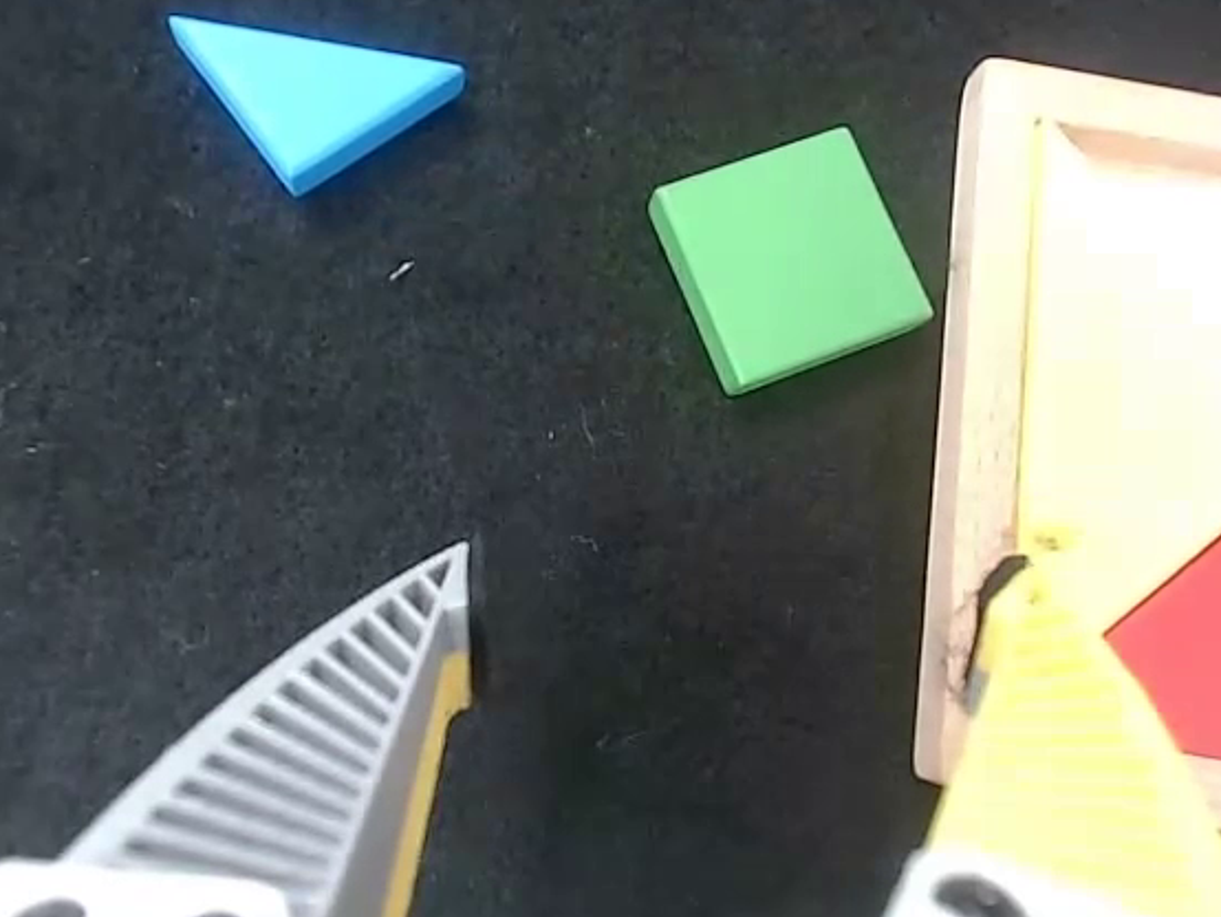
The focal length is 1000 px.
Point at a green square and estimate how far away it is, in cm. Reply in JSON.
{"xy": [790, 256], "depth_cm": 16.1}
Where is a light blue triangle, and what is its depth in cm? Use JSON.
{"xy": [318, 87], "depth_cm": 16.2}
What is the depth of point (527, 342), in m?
0.162
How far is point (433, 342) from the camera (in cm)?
16.0
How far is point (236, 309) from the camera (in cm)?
15.9
